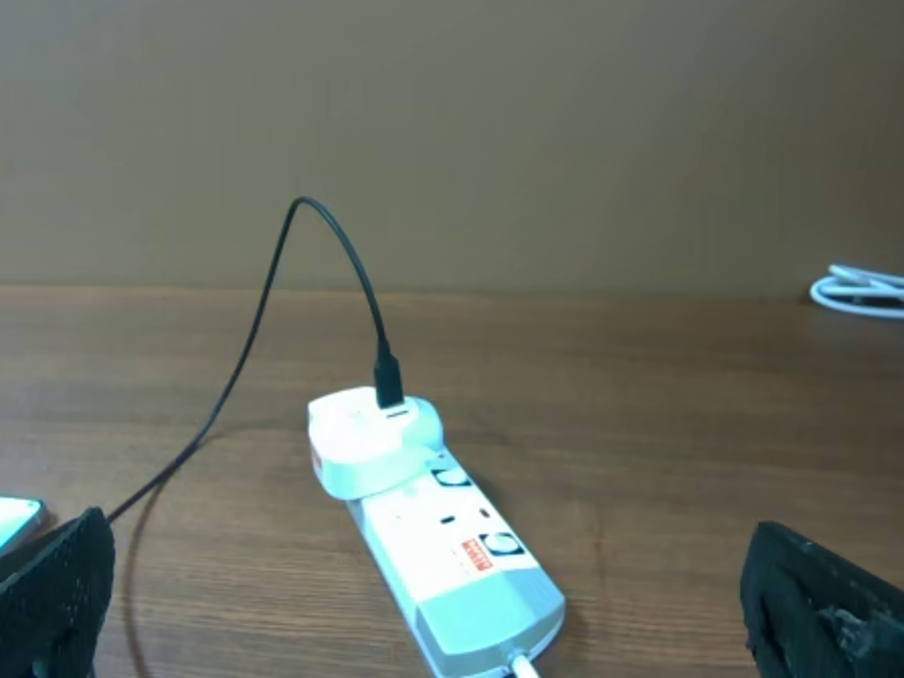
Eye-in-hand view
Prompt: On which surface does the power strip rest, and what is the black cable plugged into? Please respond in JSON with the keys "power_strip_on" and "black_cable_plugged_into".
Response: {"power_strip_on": "wooden surface", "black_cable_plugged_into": "white charging adapter"}

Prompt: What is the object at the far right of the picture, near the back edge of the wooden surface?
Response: It is a coiled white cable.

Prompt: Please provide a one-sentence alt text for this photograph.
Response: A black cable arches up from a white adapter plugged into a power strip on a brown wooden surface, with dark gripper fingers visible at the lower corners.

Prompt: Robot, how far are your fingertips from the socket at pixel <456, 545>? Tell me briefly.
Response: I estimate 23.0 centimeters.

